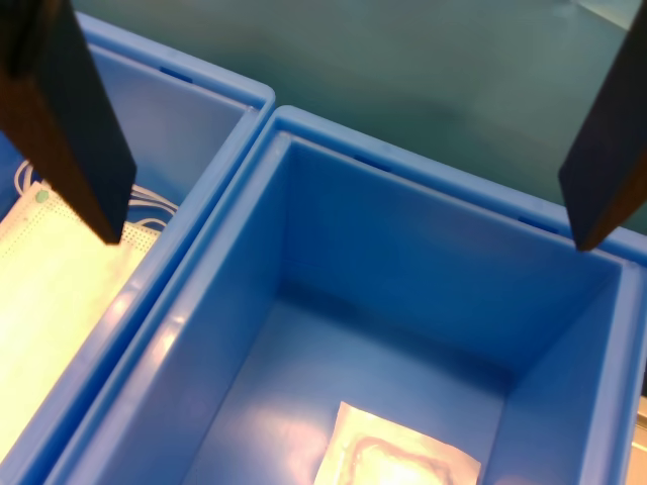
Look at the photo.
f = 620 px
Q: Given the surface at x=393, y=399 and the packet near x=396, y=456, return the one farther from the camera.
A: the surface at x=393, y=399
Q: How far is the surface at x=232, y=298 beyond the surface at x=124, y=462 as seen from the camera in centimetres?
A: 5.3cm
Q: How far off is the surface at x=423, y=210 from whoever took this picture in centimetres?
A: 24.2cm
Q: Which is nearer to us in this shot, the surface at x=174, y=336 or the surface at x=521, y=255?
A: the surface at x=174, y=336
